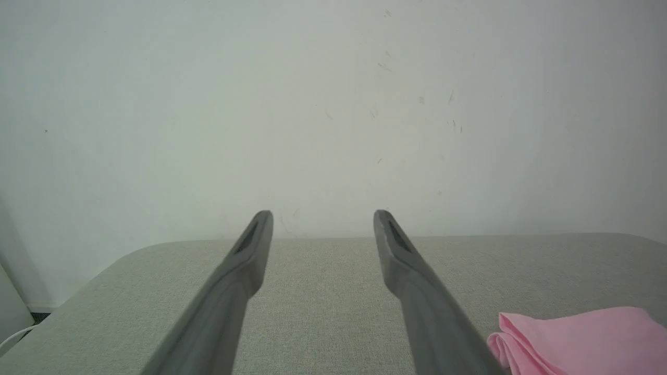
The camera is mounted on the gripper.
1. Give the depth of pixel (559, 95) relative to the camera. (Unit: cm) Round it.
Its depth is about 54 cm.
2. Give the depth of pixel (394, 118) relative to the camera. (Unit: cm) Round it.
About 54 cm.
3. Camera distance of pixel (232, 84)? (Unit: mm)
It's roughly 504 mm from the lens.
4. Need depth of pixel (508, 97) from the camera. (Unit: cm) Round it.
I'd estimate 53 cm.
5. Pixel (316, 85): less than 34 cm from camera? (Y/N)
N
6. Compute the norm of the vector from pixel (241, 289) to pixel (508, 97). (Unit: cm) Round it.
Somewhere around 64 cm.
